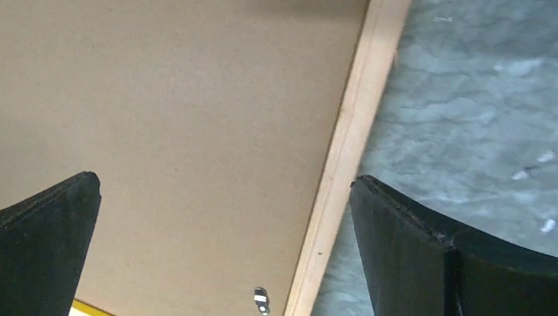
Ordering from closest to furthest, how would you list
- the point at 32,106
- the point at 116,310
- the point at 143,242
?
the point at 32,106, the point at 143,242, the point at 116,310

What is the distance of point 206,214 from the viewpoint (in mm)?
283

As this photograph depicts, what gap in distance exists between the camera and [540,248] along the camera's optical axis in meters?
0.232

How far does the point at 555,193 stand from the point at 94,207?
204 mm

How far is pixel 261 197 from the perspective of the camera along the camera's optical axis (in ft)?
0.865

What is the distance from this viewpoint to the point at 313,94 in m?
0.221

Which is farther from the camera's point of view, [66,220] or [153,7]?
[153,7]

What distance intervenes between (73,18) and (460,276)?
23.6cm

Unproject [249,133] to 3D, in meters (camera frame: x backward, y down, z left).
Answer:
(-0.243, -0.014, 0.017)

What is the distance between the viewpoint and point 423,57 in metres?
0.197

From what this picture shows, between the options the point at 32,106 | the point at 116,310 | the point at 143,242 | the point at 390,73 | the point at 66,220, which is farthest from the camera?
the point at 116,310

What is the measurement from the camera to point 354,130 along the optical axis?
0.731ft

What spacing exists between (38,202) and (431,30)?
166mm

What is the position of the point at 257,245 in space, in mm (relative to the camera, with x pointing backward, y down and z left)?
(-285, 56, 15)

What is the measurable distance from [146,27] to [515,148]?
19.2 centimetres

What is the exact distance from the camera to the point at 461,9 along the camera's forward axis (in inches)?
7.22

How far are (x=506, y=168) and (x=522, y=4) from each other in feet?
0.251

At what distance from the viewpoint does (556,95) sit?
0.192 m

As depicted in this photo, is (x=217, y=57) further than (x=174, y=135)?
No

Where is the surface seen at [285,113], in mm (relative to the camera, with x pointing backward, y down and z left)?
(-230, -23, -3)

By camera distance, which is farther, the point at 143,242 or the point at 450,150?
the point at 143,242

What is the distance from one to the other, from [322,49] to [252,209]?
0.111 meters

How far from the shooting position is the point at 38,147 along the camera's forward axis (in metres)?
0.296
